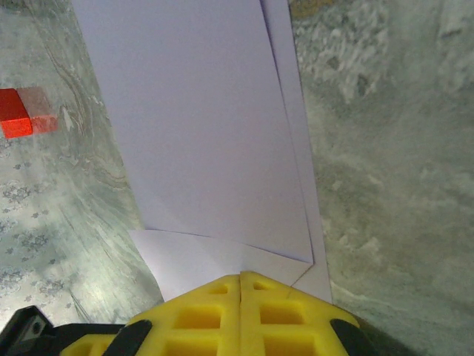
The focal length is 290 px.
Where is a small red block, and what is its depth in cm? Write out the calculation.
Pixel: (22, 113)
Edges: (11, 88), (18, 137)
Apparent span = sqrt((18 - 11)**2 + (137 - 88)**2) = 49 px
Actual span ~ 6.6 cm
Distance from the camera = focal length * actual span / apparent span = 290 * 6.6 / 49 = 39.1 cm
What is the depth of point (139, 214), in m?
0.154
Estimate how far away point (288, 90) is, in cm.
6.1
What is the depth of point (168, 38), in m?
0.088
